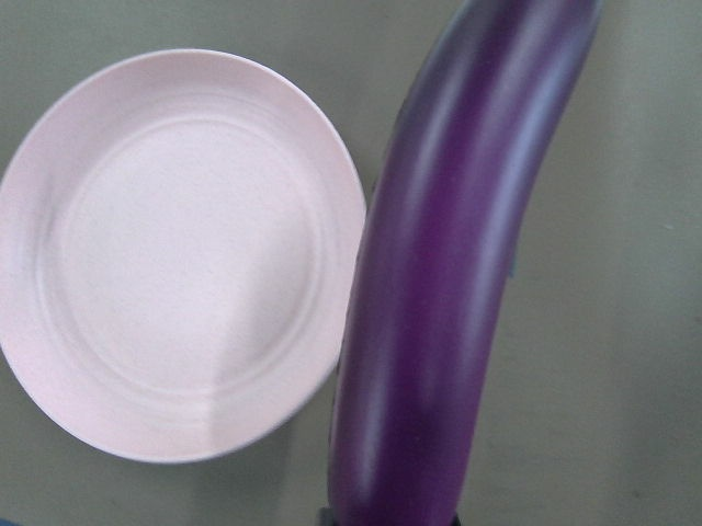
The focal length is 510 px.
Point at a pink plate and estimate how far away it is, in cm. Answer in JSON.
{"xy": [183, 207], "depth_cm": 31.1}
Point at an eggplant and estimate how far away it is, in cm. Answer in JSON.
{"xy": [486, 101], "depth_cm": 9.7}
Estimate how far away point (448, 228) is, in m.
0.10
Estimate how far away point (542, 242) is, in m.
0.28
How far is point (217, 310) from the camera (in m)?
0.30
